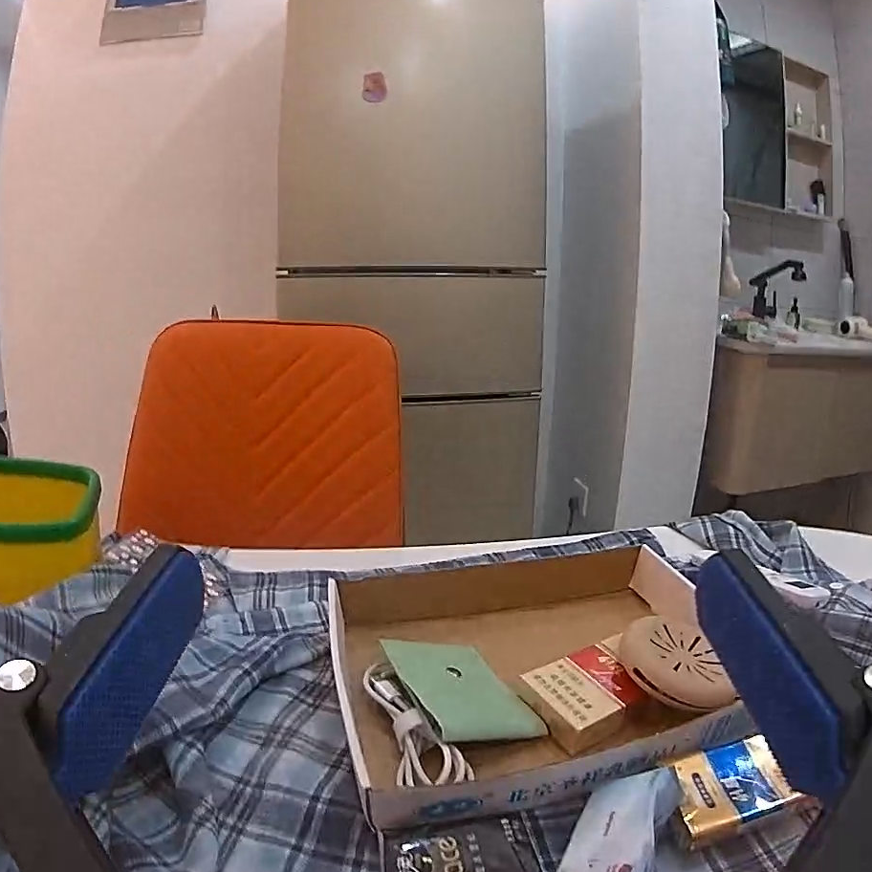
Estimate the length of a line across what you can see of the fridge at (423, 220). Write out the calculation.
Real span ≈ 50.5 cm
Endpoints: (279, 218), (545, 222)
Span in the image = sqrt((545 - 279)^2 + (222 - 218)^2) = 266 px
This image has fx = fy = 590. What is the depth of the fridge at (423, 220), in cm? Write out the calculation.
Distance = focal length * real span / span in the image = 590 * 50.5 / 266 = 112.0 cm
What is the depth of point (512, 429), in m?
1.18
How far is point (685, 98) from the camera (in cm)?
119.0
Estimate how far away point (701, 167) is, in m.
1.23
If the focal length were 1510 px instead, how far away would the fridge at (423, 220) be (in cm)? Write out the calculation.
Distance = focal length * real span / span in the image = 1510 * 50.5 / 266 = 286.7 cm
